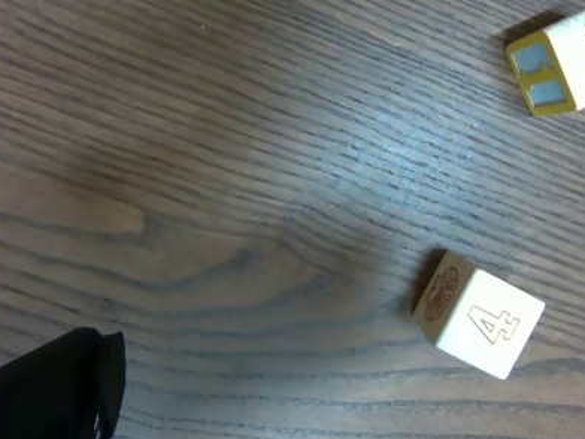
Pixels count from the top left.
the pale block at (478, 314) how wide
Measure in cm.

3.9 centimetres

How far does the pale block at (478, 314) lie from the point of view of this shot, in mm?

162 millimetres

